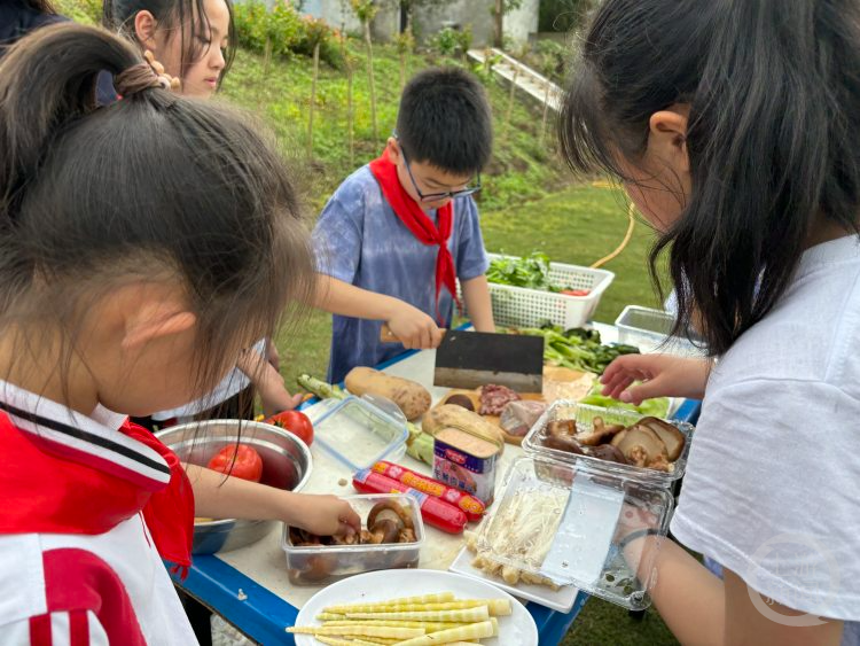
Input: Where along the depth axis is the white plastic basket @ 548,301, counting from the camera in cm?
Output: About 219 cm from the camera.
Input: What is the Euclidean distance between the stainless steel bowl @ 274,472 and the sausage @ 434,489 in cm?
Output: Somewhere around 22 cm.
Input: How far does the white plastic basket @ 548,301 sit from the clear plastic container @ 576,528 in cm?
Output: I get 98 cm.
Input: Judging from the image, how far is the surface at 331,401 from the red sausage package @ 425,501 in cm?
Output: They're about 37 cm apart.
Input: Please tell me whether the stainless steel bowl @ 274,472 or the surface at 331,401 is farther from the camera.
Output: The surface at 331,401 sits farther back.
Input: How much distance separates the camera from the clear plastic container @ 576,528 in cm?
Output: About 126 cm from the camera.
